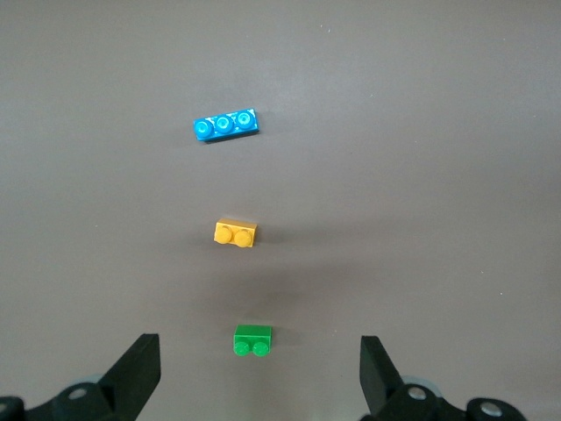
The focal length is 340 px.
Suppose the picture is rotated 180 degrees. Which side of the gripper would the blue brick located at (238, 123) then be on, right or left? Right
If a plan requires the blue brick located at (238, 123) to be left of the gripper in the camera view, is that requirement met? Yes
